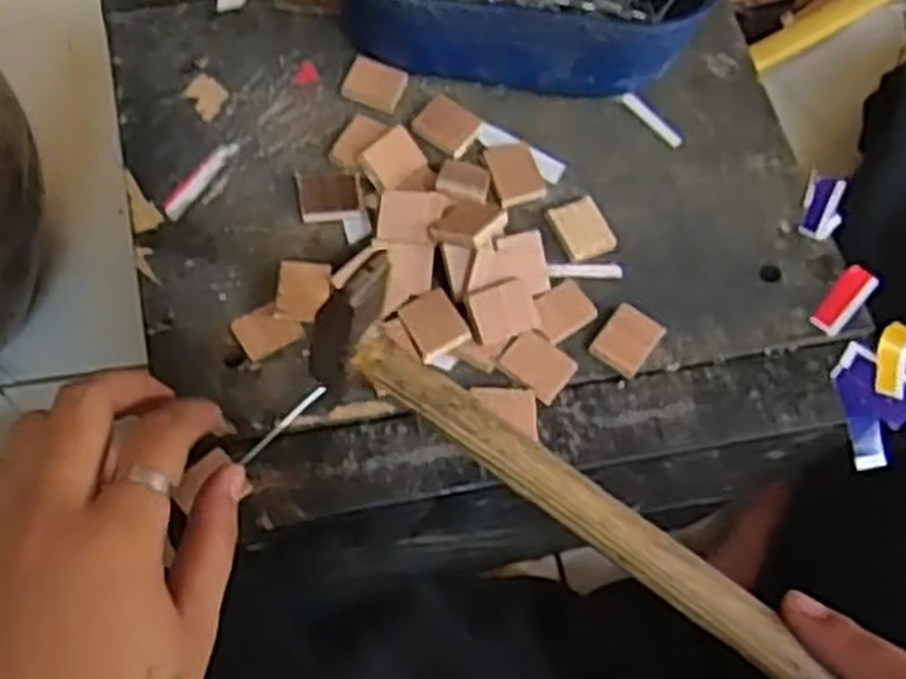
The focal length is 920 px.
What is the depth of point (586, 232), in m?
0.365
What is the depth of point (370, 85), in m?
0.396
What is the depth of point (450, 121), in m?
0.382
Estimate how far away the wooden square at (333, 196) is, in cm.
37.1
